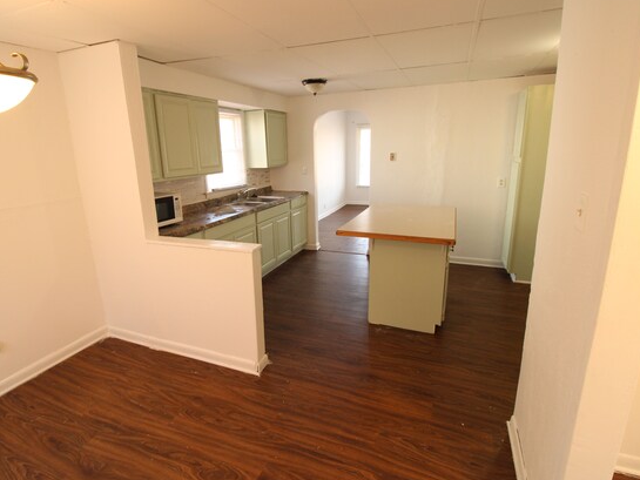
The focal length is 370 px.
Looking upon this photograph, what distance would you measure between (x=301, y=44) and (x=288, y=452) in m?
2.60

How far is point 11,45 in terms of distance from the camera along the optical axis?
7.48 ft

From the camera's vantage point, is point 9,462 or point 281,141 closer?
point 9,462

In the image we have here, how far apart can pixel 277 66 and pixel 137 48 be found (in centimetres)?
117

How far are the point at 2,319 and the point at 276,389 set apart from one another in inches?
74.4

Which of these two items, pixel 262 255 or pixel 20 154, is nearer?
pixel 20 154

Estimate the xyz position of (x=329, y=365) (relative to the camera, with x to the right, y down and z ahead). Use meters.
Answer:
(0.06, 0.92, 2.72)

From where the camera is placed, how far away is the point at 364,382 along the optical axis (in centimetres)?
254

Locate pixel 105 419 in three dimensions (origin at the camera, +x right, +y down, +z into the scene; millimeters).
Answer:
(-1293, 1080, 2157)

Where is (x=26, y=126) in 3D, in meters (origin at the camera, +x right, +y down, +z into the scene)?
(-1.98, -0.77, 2.40)

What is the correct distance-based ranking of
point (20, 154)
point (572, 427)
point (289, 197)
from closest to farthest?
point (572, 427)
point (20, 154)
point (289, 197)

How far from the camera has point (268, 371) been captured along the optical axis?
264cm

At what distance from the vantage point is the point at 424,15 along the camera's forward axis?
2.20 metres

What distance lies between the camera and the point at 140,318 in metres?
2.95

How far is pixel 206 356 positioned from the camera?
2771 millimetres

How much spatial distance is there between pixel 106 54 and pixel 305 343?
2.54 meters

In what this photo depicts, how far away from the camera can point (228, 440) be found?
6.64 feet

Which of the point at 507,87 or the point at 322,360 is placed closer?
the point at 322,360

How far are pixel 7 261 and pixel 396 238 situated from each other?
8.93ft

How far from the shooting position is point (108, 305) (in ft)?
10.1

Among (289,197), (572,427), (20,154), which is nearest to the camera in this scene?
(572,427)

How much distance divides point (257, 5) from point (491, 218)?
3.88 m

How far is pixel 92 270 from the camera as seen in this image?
297cm
